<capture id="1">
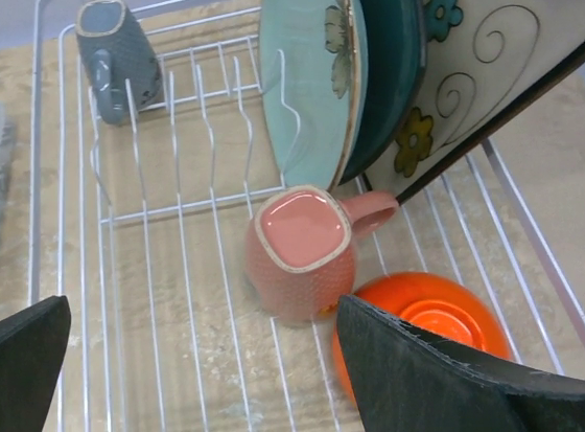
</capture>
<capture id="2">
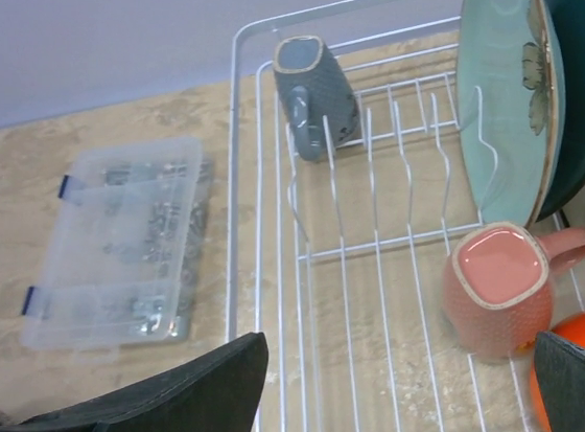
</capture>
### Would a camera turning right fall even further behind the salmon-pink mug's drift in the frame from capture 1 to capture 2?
no

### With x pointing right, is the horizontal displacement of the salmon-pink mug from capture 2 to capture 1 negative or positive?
negative

